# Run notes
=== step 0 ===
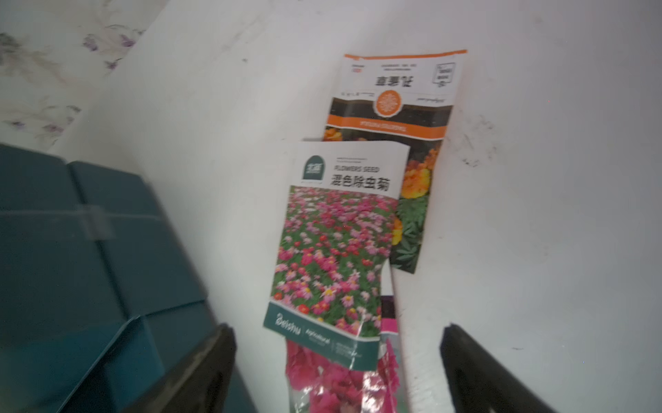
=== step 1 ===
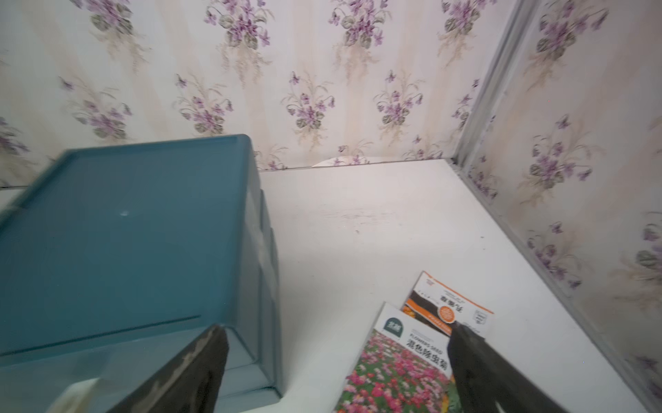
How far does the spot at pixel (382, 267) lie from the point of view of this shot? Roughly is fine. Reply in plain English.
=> Around 41 cm.
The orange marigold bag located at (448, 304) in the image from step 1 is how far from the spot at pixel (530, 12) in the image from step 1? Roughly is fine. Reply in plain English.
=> Approximately 56 cm.
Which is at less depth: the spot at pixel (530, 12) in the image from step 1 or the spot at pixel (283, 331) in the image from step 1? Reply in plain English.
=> The spot at pixel (283, 331) in the image from step 1, I think.
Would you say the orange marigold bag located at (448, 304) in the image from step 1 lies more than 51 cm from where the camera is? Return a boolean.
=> False
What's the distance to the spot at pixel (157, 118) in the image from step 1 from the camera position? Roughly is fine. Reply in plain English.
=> 54 cm from the camera.
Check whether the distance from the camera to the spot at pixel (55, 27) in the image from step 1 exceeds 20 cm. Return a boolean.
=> True
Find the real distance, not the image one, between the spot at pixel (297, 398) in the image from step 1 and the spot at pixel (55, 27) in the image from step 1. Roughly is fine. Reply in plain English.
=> ~72 cm
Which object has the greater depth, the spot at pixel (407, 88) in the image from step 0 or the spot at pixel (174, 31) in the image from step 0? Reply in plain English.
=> The spot at pixel (174, 31) in the image from step 0 is the farther one.
